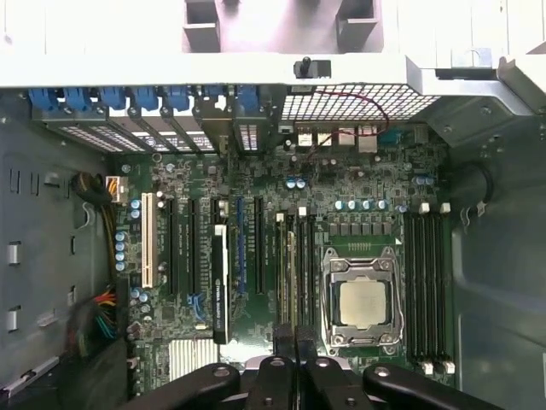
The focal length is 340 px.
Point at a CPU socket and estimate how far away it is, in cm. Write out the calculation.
Location: (361, 288)
Opposite edges: (360, 258), (363, 346)
Span in the image = sqrt((363 - 360)^2 + (346 - 258)^2) = 88 px
Actual span ≈ 8.3 cm
Depth = focal length * actual span / span in the image = 340 * 8.3 / 88 = 32.1 cm
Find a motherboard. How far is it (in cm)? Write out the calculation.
Location: (325, 238)
Opposite edges: (116, 265), (449, 253)
Span in the image = sqrt((449 - 116)^2 + (265 - 253)^2) = 333 px
Actual span ≈ 31.6 cm
Depth = focal length * actual span / span in the image = 340 * 31.6 / 333 = 32.3 cm
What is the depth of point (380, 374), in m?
0.107
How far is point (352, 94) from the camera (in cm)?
21.7
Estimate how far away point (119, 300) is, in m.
0.295
